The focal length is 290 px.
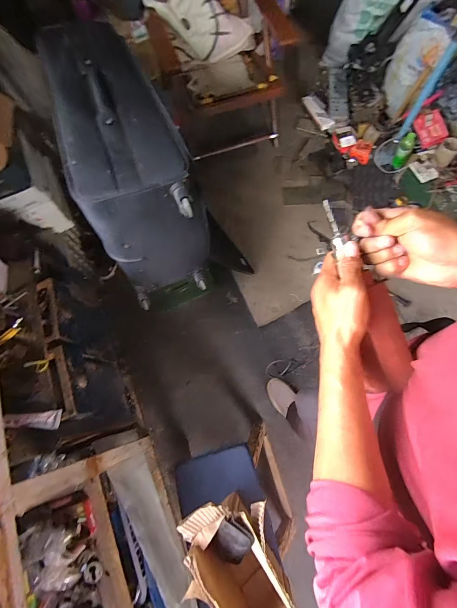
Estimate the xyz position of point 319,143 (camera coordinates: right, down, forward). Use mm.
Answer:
(480, -845, 1522)

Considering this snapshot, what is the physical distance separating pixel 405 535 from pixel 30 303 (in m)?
0.853

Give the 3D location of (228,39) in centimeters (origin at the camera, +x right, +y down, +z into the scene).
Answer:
(0.1, -115.8, 126.7)

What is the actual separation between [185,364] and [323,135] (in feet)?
4.447

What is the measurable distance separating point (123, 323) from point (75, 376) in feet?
1.572

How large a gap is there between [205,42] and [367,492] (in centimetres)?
164.3

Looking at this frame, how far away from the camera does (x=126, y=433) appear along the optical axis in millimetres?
1079

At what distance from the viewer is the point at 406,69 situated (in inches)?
48.27

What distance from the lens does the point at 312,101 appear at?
1513 mm

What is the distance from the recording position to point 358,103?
4.662 feet

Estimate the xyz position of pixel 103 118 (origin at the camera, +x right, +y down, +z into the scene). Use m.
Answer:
(-0.281, -0.420, 0.654)

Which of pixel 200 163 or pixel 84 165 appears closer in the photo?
pixel 84 165

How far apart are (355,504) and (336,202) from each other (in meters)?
1.440

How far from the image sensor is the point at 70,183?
0.592 m

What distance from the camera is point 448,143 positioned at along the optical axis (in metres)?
1.154

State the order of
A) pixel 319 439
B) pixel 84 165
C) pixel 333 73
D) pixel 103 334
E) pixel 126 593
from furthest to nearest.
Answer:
pixel 333 73, pixel 103 334, pixel 126 593, pixel 84 165, pixel 319 439

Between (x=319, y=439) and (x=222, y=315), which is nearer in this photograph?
(x=319, y=439)

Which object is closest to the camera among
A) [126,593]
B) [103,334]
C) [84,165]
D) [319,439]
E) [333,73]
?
[319,439]

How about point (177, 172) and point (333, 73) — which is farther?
point (333, 73)

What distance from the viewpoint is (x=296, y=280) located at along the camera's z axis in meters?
1.357

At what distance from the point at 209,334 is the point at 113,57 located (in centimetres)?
96.6

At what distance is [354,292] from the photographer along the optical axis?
0.323 meters

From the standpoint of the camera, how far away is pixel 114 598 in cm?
68.1
